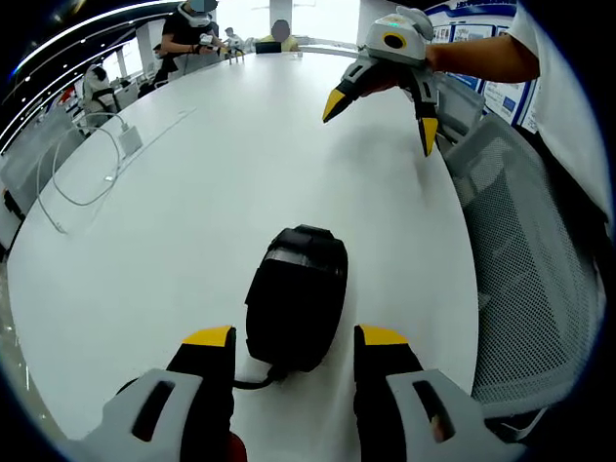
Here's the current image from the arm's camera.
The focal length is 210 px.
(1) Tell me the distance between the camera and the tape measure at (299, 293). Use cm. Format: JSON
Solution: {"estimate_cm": 8.8}
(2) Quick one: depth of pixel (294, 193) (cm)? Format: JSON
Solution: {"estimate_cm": 23.9}
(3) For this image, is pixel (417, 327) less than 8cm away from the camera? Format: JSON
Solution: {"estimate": false}
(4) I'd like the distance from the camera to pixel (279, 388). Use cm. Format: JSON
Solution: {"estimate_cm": 12.3}
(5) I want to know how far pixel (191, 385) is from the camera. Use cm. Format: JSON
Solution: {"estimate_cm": 4.8}
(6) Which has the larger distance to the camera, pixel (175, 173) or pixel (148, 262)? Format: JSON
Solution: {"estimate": "pixel (175, 173)"}
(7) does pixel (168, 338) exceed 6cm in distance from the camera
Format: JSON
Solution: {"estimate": true}
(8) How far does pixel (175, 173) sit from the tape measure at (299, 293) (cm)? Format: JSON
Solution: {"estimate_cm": 28.0}
